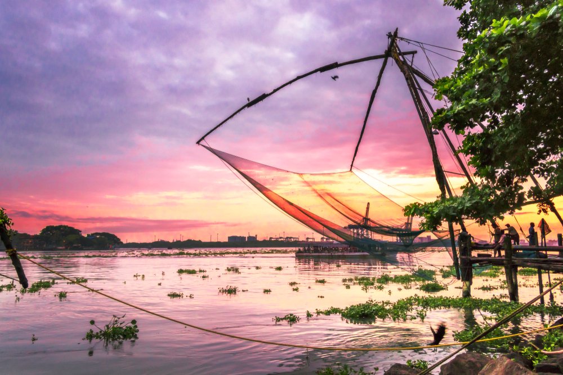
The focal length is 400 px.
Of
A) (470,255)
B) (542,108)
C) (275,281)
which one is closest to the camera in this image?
(542,108)

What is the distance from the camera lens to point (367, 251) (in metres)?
11.5

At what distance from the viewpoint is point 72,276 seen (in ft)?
95.0

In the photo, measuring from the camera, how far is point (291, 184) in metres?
11.8

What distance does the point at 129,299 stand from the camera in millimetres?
17891

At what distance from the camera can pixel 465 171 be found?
1017 centimetres

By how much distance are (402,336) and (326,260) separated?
1971 inches

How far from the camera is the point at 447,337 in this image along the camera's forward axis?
10336 mm

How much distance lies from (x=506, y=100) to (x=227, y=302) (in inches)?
566

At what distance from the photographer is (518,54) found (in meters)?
5.62

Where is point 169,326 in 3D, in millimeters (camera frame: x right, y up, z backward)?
(-3604, -4480, -12781)

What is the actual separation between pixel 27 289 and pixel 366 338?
18.8 metres

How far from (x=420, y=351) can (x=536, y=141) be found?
202 inches

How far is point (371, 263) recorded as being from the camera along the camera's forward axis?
1981 inches

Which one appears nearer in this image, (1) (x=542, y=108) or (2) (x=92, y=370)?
(1) (x=542, y=108)

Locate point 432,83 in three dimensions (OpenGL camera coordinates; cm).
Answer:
(406, 280, -1071)

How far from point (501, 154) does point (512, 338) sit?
4930mm

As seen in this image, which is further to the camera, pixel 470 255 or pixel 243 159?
pixel 470 255

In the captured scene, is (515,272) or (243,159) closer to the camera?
(243,159)

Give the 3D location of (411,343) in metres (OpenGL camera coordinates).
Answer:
(3.16, -3.81, -9.70)

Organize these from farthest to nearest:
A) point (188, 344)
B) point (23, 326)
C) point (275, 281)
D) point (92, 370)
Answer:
point (275, 281)
point (23, 326)
point (188, 344)
point (92, 370)

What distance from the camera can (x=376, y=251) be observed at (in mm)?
11703

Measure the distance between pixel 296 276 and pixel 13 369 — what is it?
77.0ft
